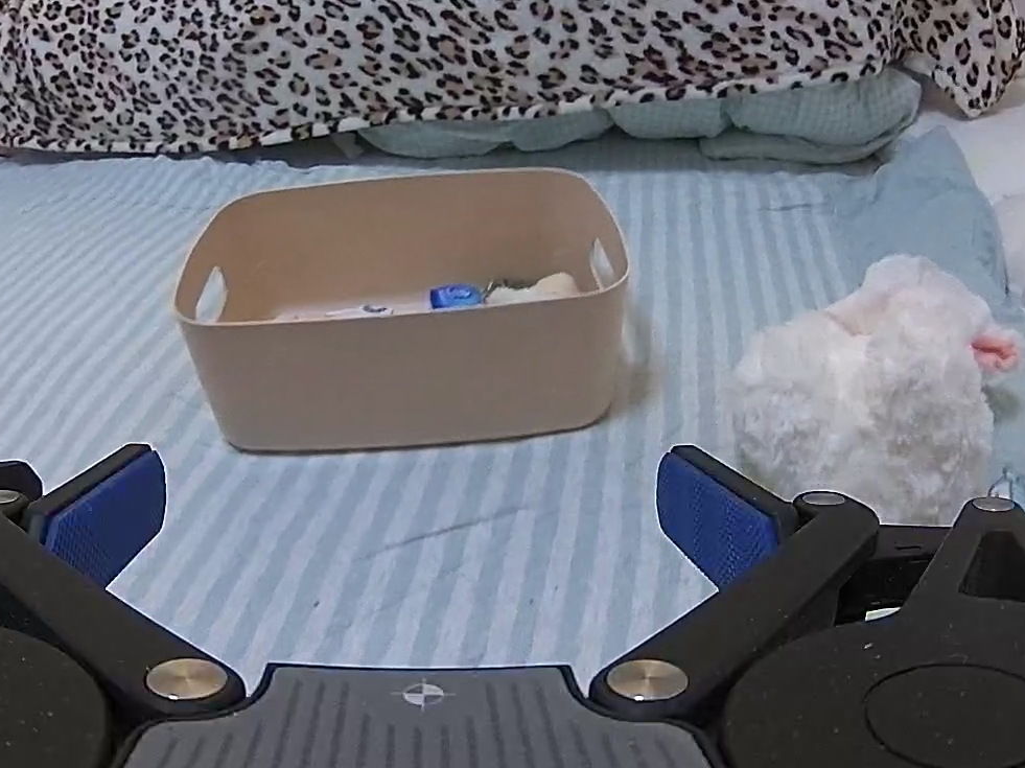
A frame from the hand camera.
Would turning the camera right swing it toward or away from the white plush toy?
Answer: Toward.
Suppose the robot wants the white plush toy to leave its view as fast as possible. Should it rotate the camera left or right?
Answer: Left.
